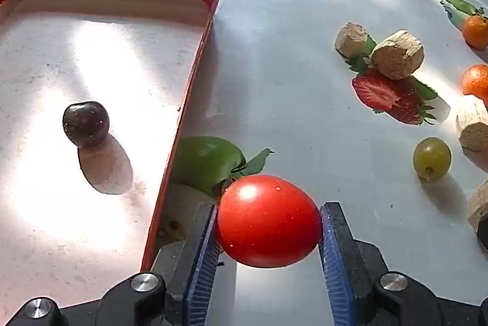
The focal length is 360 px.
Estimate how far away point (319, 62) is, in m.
0.28
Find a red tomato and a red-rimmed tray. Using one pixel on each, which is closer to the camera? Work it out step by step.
Red tomato: pixel (267, 223), depth ≈ 10.6 cm
Red-rimmed tray: pixel (64, 220), depth ≈ 16.6 cm
Depths: 10.6 < 16.6
Closer: red tomato
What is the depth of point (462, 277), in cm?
17.9
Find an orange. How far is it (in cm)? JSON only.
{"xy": [481, 81], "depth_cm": 25.7}
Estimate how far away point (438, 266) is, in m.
0.18
